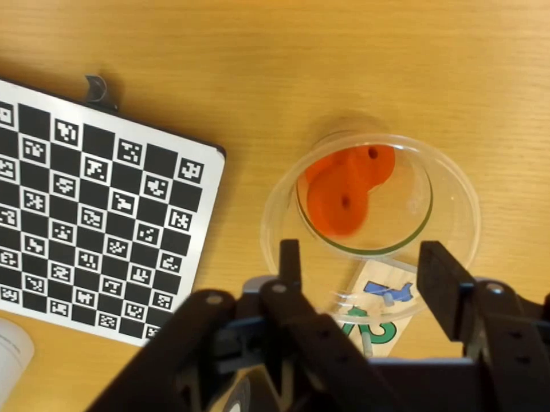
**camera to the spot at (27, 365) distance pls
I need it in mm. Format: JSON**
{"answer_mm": 394}

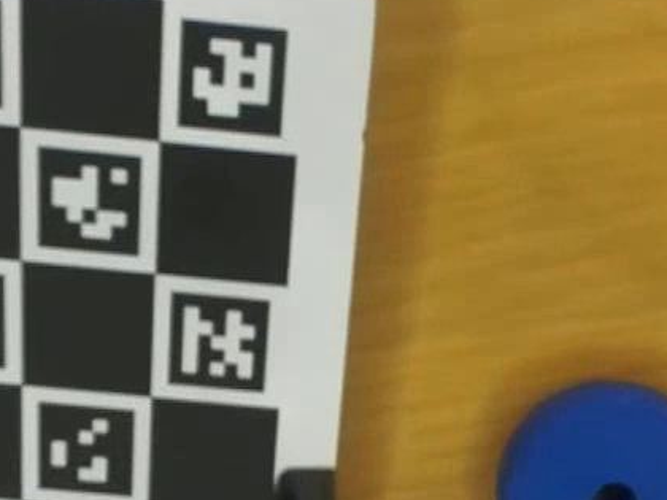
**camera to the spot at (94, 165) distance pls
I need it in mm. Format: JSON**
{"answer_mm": 176}

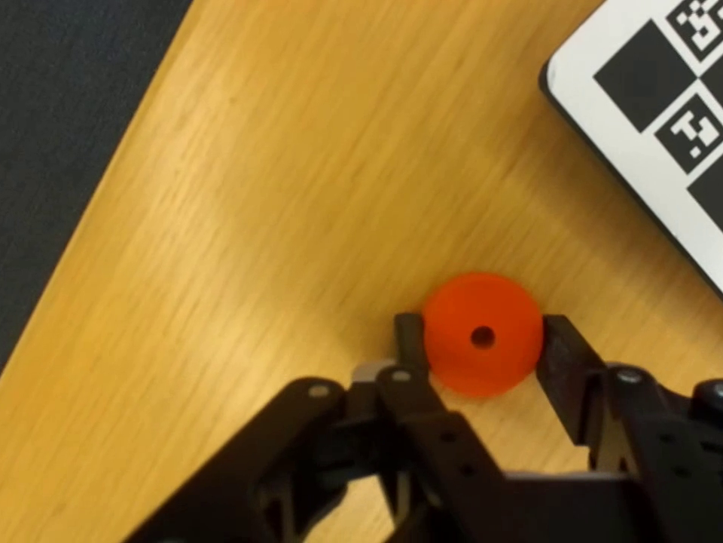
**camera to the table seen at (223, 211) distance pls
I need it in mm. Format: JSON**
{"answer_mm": 170}

